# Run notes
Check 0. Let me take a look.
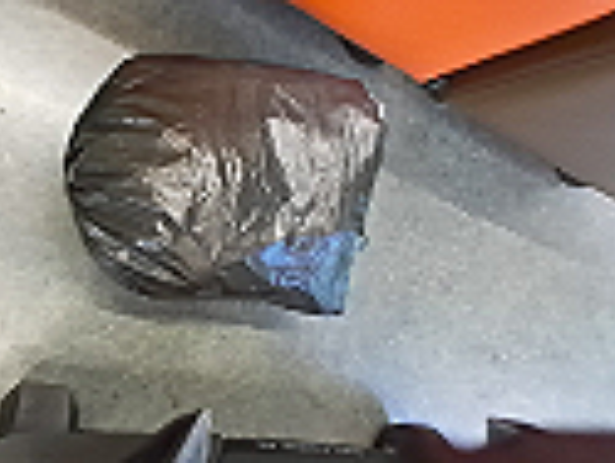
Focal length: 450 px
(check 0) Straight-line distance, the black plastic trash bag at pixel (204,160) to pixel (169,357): 30.9 cm.
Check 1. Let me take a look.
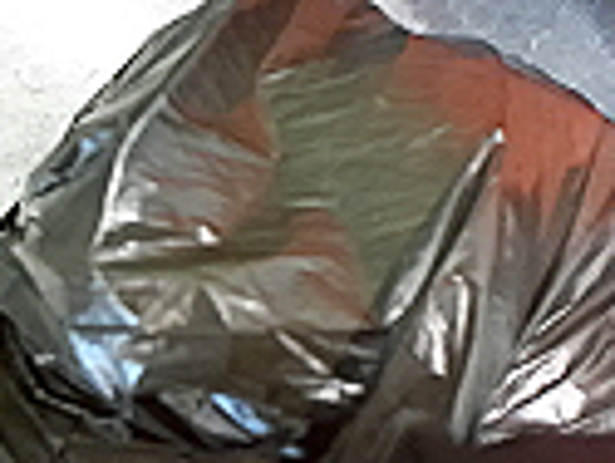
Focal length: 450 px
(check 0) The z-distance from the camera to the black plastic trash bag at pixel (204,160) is 42.5 cm.
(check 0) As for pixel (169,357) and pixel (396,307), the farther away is pixel (396,307).
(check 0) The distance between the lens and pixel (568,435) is 33.4 cm.
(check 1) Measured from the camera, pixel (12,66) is 24.2 cm away.
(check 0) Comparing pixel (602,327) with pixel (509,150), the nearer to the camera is pixel (509,150).
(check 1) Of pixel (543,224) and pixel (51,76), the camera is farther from pixel (51,76).
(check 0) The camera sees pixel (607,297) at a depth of 124.8 cm.
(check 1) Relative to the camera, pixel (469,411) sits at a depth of 12.5 cm.
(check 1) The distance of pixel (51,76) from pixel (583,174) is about 26.9 cm.
